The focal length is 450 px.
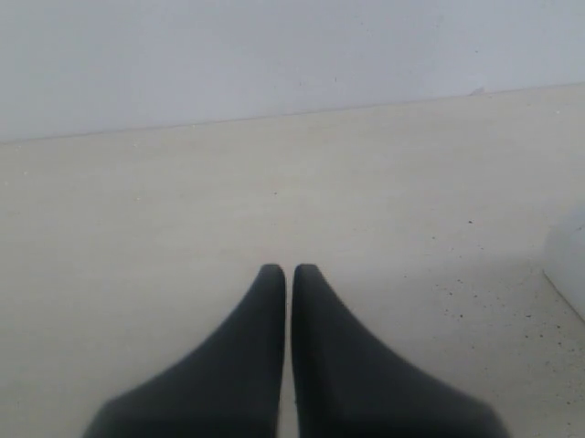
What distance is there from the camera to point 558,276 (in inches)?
12.76

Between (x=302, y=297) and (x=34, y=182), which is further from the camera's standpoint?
(x=34, y=182)

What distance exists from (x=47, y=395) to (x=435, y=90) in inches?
24.53

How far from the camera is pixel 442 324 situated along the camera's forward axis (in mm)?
313

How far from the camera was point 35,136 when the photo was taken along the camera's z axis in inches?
26.66

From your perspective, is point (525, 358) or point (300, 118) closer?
point (525, 358)

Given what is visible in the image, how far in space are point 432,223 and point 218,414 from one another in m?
0.388

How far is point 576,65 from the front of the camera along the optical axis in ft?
2.269

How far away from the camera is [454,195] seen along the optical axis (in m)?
0.451

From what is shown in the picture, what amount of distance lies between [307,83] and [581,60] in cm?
41.8

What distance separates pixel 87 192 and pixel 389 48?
0.451 meters

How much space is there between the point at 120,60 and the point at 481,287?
21.06 inches

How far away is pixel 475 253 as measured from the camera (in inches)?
14.65

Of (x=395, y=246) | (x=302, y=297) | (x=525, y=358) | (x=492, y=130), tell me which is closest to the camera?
(x=302, y=297)

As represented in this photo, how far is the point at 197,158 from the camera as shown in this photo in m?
0.600

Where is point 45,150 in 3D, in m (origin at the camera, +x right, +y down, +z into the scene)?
(-0.369, -0.073, 0.683)

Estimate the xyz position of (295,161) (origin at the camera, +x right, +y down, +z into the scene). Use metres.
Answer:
(0.006, -0.046, 0.557)

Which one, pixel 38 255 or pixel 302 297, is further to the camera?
pixel 38 255

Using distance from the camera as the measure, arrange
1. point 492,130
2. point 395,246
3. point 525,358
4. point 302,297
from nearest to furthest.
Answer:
point 302,297, point 525,358, point 395,246, point 492,130

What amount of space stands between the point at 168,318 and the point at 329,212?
0.185 meters

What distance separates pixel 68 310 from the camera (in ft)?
1.213

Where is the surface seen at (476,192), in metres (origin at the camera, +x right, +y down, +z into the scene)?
(0.185, -0.007, 0.452)

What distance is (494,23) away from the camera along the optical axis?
2.108 ft
